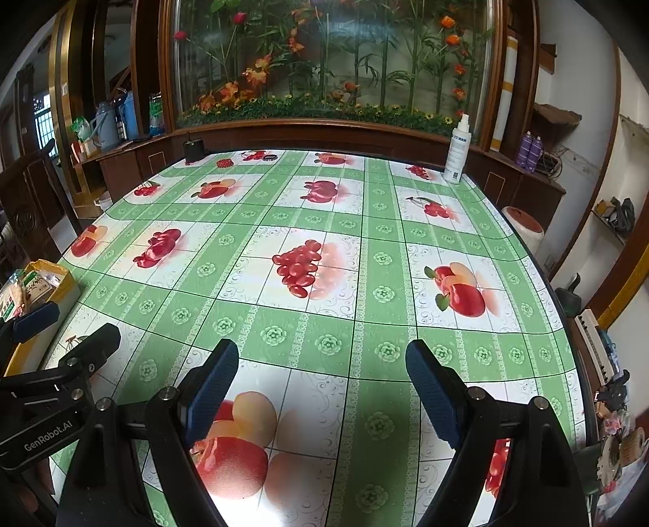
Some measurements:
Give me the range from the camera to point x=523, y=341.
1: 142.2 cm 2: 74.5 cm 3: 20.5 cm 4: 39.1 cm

3: 20.5 cm

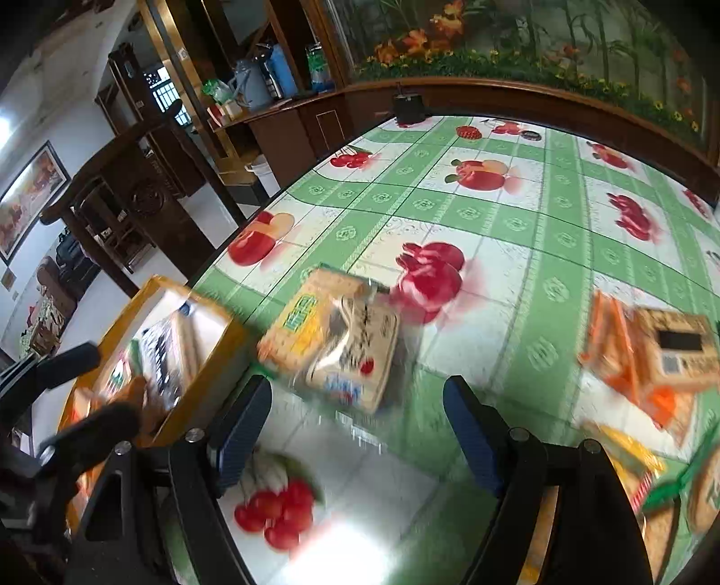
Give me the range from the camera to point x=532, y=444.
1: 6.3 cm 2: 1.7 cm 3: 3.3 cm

1: 6.3 cm

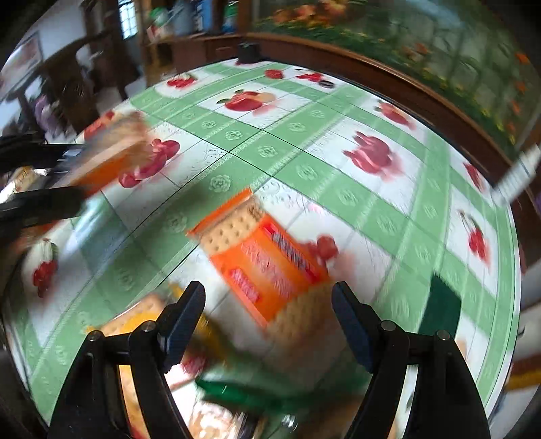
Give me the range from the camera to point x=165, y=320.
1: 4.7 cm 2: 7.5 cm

2: 7.5 cm

